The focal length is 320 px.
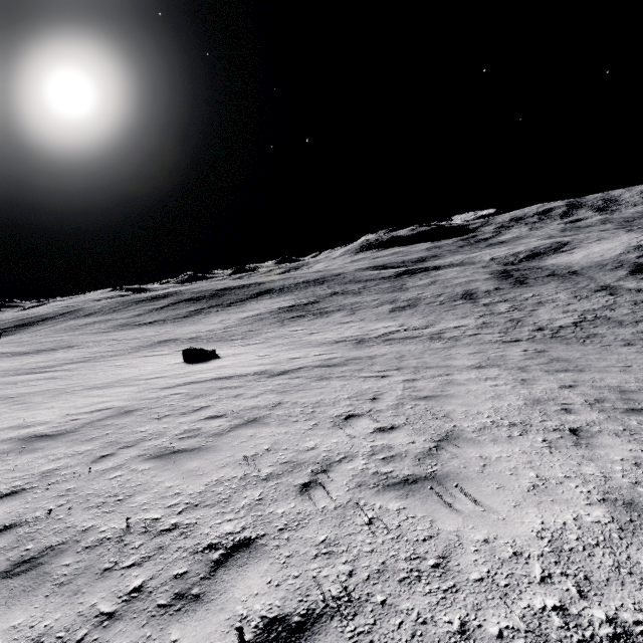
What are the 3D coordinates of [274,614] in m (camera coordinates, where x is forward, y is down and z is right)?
(2.58, 2.35, -0.37)

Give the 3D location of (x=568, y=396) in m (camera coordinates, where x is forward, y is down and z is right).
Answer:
(7.79, 1.81, 5.97)

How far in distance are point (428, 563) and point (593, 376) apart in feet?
32.9

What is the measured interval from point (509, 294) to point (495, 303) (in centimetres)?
452

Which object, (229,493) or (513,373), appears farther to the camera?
(513,373)

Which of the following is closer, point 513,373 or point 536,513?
point 536,513

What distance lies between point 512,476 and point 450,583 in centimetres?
215

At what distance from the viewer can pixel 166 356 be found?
21656 mm

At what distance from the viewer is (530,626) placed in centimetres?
232

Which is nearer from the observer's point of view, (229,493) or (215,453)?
(229,493)

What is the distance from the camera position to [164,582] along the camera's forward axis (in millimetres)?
2980

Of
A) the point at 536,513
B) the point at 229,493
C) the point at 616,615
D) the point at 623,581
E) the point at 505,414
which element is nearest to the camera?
the point at 616,615

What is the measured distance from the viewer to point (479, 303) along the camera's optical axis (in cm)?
3056

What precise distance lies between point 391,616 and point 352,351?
1477cm

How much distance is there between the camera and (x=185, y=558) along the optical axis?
3250 mm

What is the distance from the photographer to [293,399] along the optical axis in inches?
347

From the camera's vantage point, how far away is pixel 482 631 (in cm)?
231

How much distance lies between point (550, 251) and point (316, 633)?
73.0 metres

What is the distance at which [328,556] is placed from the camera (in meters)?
3.13

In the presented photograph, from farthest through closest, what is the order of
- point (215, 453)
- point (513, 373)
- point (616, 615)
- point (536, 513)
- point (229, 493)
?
point (513, 373) > point (215, 453) > point (229, 493) > point (536, 513) > point (616, 615)

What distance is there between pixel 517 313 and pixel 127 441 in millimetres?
26577

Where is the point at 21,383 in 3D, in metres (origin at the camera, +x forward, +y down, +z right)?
(15.09, 2.90, -14.07)

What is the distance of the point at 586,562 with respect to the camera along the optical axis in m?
2.84
